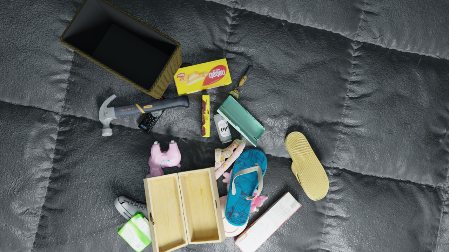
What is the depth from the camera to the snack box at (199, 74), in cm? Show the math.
Opposite edges: (175, 83), (229, 70)
Physical size parallel to the image plane ≈ 20.1 cm
Size in the image = sqrt((229 - 175)^2 + (83 - 70)^2) = 56 px
Focal length ≈ 320 px
Distance = focal length * physical size / size in the image = 320 * 20.1 / 56 = 114.9 cm
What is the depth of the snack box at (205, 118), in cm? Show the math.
Opposite edges: (205, 94), (205, 137)
Physical size parallel to the image plane ≈ 15.3 cm
Size in the image = 137 - 94 = 43 px
Distance = focal length * physical size / size in the image = 320 * 15.3 / 43 = 113.9 cm
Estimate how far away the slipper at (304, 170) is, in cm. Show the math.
Opposite edges: (287, 135), (324, 197)
Physical size parallel to the image plane ≈ 26.9 cm
Size in the image = sqrt((324 - 287)^2 + (197 - 135)^2) = 72 px
Distance = focal length * physical size / size in the image = 320 * 26.9 / 72 = 119.6 cm
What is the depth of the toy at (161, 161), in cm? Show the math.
Opposite edges: (156, 141), (156, 176)
Physical size parallel to the image plane ≈ 12.5 cm
Size in the image = 176 - 141 = 35 px
Distance = focal length * physical size / size in the image = 320 * 12.5 / 35 = 114.3 cm
